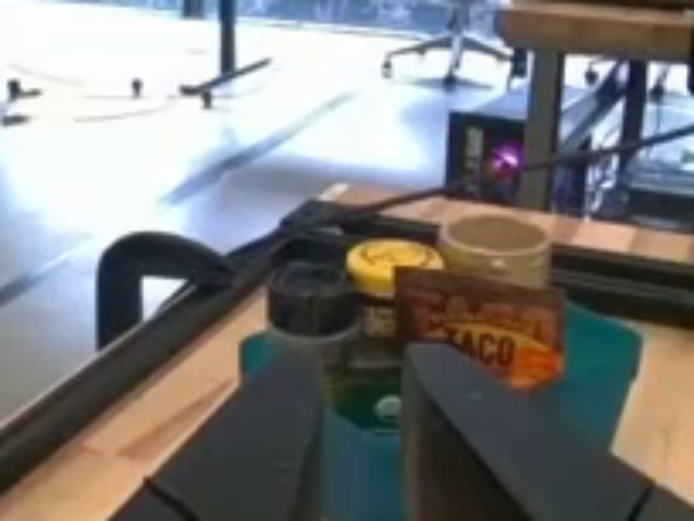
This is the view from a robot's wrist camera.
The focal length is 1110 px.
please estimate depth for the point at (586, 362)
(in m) 0.610 meters
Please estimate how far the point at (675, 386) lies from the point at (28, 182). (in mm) 3305 millimeters
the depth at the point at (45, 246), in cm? 318.7 centimeters
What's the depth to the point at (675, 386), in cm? 68.1 centimeters
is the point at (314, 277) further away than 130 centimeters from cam Nope
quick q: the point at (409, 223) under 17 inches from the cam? Nope
